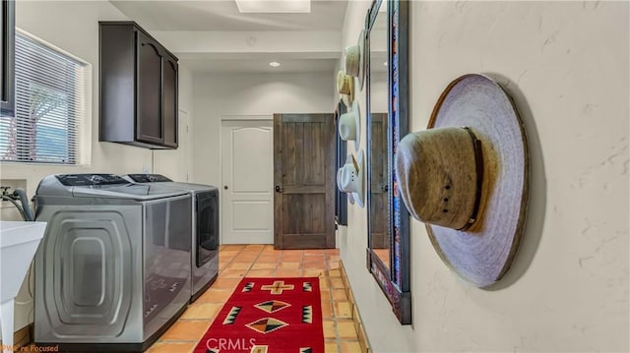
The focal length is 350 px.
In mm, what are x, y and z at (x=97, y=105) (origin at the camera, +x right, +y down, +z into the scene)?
(-1826, -596, 2953)

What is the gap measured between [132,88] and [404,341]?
9.45ft

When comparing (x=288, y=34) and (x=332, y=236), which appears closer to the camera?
(x=288, y=34)

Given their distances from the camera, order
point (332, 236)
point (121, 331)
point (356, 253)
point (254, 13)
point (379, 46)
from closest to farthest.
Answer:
1. point (379, 46)
2. point (121, 331)
3. point (356, 253)
4. point (254, 13)
5. point (332, 236)

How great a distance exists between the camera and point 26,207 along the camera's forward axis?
2.05m

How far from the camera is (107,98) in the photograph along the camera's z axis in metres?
2.97

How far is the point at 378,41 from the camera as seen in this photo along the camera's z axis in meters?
1.54

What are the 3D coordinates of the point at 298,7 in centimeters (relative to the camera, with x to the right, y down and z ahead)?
(-15, -152, 314)

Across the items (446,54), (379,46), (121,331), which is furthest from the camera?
(121,331)

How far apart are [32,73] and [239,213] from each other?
3426 mm

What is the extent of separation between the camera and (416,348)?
106 cm

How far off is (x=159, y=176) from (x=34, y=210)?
5.08 feet

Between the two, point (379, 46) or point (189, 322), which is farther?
point (189, 322)

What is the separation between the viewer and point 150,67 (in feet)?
10.6

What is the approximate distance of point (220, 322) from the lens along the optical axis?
2.52m

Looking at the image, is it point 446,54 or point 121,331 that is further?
point 121,331

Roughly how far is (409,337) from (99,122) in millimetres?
2969

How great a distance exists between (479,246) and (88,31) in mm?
3364

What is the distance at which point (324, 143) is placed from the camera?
5137 mm

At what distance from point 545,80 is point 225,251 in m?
4.89

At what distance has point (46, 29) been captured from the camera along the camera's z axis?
2402 mm

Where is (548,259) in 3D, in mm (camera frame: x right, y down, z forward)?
(312, 110, 469)

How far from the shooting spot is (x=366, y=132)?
1.90m
